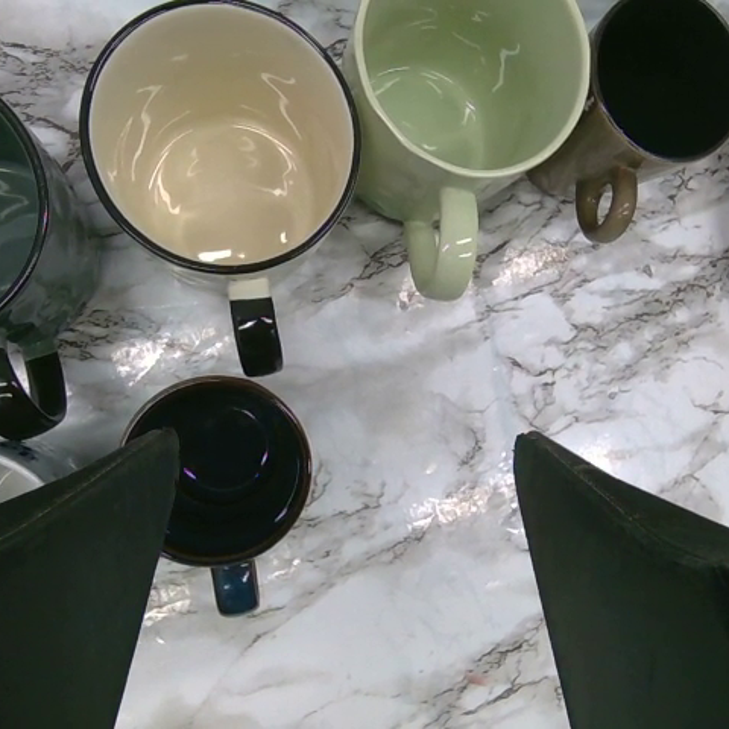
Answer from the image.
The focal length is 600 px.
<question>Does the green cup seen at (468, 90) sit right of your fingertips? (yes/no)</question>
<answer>Yes</answer>
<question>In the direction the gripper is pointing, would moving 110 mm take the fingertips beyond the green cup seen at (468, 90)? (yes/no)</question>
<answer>No</answer>
